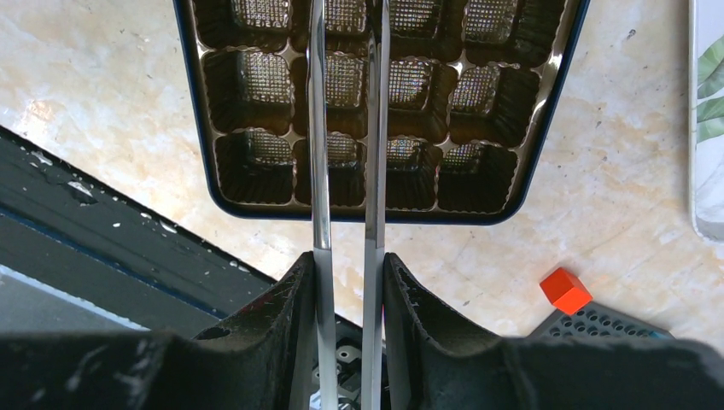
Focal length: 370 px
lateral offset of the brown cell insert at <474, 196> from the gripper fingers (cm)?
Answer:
Right by 7.3 centimetres
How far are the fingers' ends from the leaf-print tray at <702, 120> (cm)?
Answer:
26.6 centimetres
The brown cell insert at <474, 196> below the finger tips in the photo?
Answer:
No
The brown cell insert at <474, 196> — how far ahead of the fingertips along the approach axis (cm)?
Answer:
7.2 centimetres
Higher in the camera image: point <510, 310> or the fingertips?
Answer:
The fingertips
